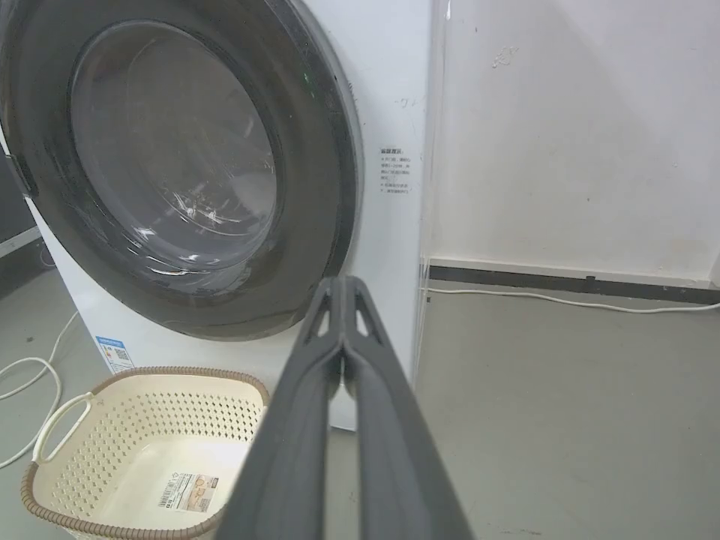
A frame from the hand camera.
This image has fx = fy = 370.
Tell me the distance from the viewpoint to point [613, 22]. Measure in centimeters. Just the number.
69.7
Tell me the distance from the viewpoint to point [108, 105]. Measure in centimeters. Just the number.
44.9
Tell me the distance from the viewpoint to point [498, 37]. Measure in centimeters. Just the number.
74.7
Tell me the distance from the viewpoint to point [37, 269]. Measure in centimeters. Just the number.
121.7
Tell me the distance from the viewpoint to point [478, 46]. Measure in centimeters. Just the number.
76.2
Tell me the distance from the viewpoint to point [150, 115]. Measure in centimeters. Just the number.
45.2
